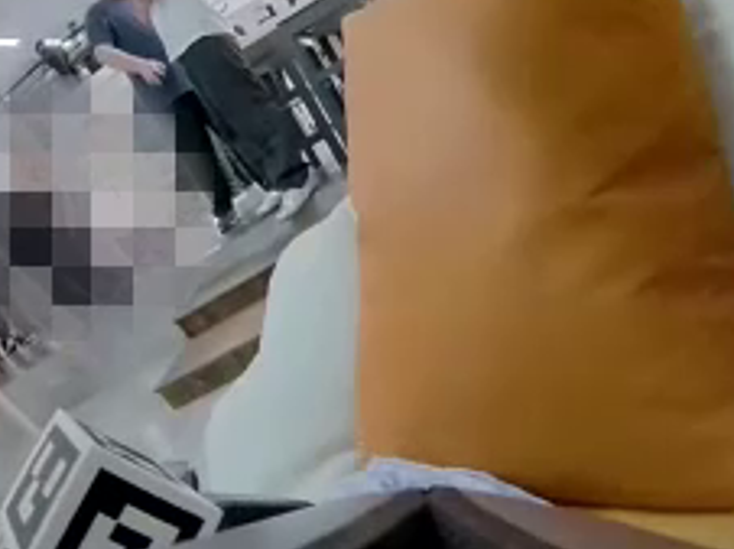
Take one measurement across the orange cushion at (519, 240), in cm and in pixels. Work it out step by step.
Actual span ~ 29.5 cm
Endpoints: (363, 284), (729, 182)
Span in the image = sqrt((729 - 363)**2 + (284 - 182)**2) = 380 px
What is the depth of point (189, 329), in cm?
176.9
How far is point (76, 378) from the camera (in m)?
2.270
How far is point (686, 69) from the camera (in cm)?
32.1
